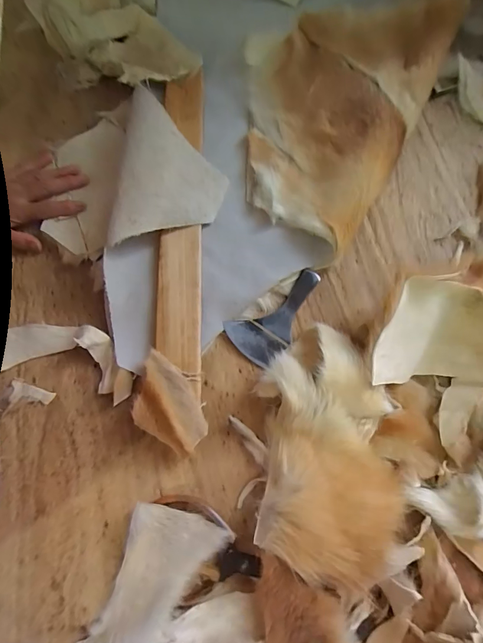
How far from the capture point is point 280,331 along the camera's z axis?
443 millimetres

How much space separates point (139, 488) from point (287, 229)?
34.5cm

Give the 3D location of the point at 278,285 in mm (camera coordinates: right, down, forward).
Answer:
(45, -43, 454)

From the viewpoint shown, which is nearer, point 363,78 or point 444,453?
point 444,453

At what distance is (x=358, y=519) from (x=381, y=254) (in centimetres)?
30.4

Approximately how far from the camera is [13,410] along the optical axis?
427mm

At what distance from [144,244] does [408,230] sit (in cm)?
32.9

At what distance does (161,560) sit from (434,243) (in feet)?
1.56

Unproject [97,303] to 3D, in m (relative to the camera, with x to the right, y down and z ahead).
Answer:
(-0.179, -0.022, 0.465)

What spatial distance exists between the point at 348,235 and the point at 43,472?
43.8cm

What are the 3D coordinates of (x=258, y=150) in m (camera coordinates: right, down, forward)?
(0.022, -0.226, 0.494)

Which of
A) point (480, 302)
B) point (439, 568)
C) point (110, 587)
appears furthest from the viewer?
point (480, 302)

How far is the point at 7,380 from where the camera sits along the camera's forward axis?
17.18 inches

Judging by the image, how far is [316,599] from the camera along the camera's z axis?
0.34m

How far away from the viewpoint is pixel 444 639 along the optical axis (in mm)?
330

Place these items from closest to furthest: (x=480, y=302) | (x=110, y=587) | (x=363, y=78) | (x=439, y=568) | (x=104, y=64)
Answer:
(x=439, y=568)
(x=110, y=587)
(x=480, y=302)
(x=363, y=78)
(x=104, y=64)

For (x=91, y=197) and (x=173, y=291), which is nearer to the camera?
(x=173, y=291)

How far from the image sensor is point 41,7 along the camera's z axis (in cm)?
54.3

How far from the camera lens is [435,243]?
1.546 feet

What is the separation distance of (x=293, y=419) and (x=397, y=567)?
0.533 ft

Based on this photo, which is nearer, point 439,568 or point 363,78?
point 439,568

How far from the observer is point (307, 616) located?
0.34 m

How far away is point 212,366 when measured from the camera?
0.44 meters
